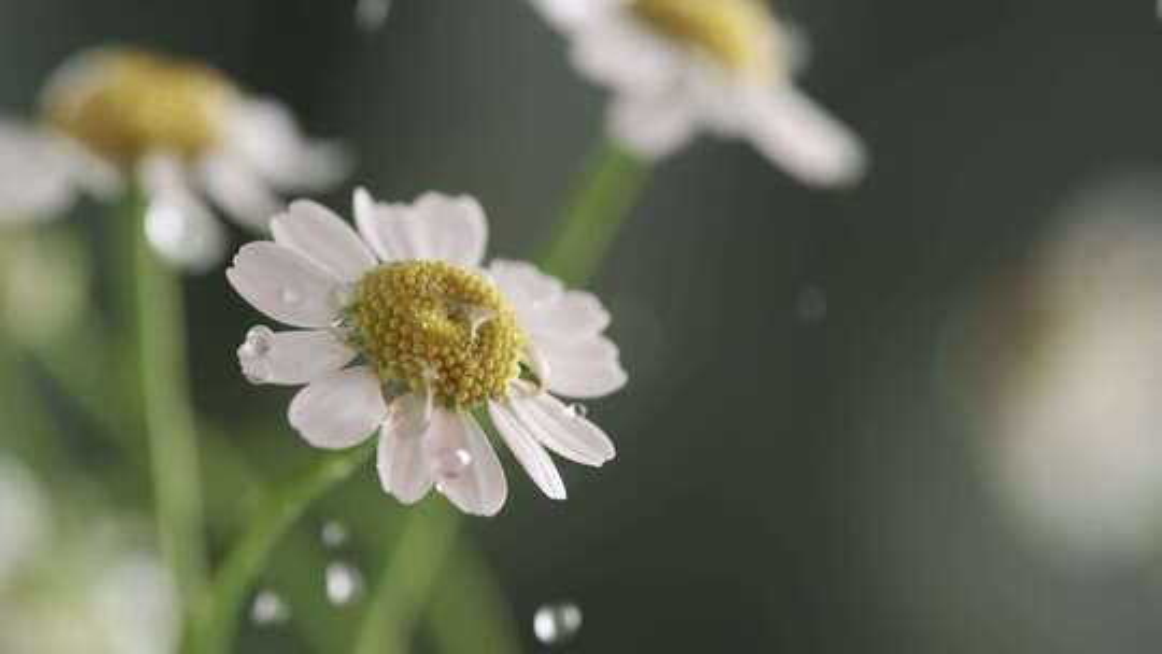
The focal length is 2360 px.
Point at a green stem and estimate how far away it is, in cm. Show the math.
Location: (166, 414)
Endpoints: (136, 194), (188, 607)
Size in the image = sqrt((188 - 136)^2 + (607 - 194)^2) = 416 px
Real size ≈ 2.2 cm
Depth = focal length * real size / size in the image = 2360 * 2.2 / 416 = 12.5 cm
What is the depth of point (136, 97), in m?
0.127
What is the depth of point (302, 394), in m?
0.082
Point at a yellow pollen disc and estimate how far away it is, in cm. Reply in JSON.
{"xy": [138, 102], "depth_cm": 12.6}
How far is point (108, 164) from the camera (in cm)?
12.4
